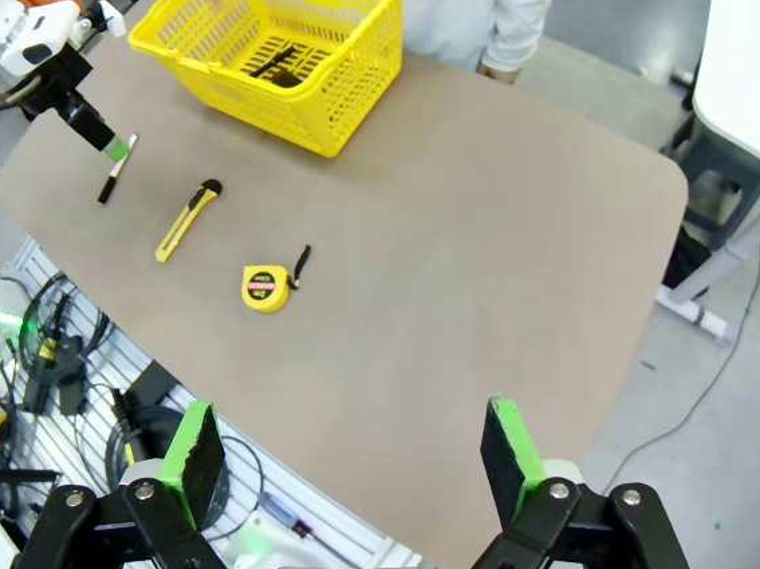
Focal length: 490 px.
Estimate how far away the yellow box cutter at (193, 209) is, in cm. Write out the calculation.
Real span ≈ 14.4 cm
Edges: (155, 258), (216, 181)
Span in pixels = √((216 − 155)² + (258 − 181)²) = 98 px
Distance = focal length × real span / span in pixels = 490 × 14.4 / 98 = 72.0 cm
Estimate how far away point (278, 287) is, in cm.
59.8
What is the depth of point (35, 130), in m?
0.89
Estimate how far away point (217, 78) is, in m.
0.55
